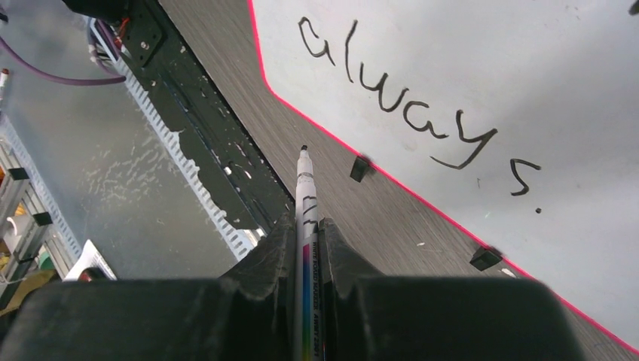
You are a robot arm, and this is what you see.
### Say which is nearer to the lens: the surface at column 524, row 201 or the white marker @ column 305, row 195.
The white marker @ column 305, row 195

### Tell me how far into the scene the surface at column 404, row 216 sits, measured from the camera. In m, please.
Around 0.346 m

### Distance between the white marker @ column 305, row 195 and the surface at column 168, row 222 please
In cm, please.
Around 42.7 cm

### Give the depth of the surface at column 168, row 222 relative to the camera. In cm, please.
Around 51.1 cm

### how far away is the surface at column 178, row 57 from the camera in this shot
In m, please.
Around 0.453 m

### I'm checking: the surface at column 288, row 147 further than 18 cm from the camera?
Yep

